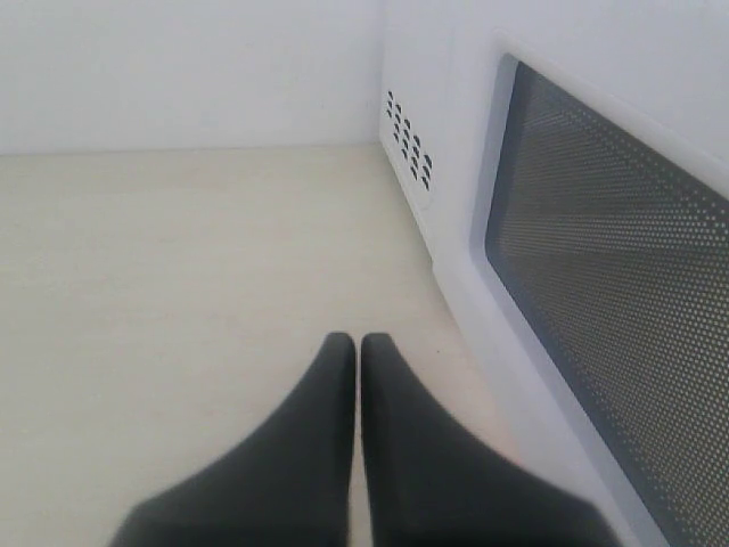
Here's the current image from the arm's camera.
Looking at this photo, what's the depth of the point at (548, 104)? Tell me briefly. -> About 10.4 inches from the camera.
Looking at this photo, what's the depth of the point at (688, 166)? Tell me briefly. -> About 6.9 inches from the camera.
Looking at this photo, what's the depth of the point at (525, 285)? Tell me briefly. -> About 12.2 inches from the camera.
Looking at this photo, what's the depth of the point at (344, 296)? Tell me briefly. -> About 17.3 inches from the camera.
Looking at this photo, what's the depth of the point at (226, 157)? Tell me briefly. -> About 25.6 inches from the camera.
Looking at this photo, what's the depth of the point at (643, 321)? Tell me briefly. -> About 8.3 inches from the camera.
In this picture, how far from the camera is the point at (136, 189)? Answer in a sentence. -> The point at (136, 189) sits about 22.8 inches away.
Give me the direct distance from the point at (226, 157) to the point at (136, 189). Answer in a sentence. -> It's about 4.4 inches.
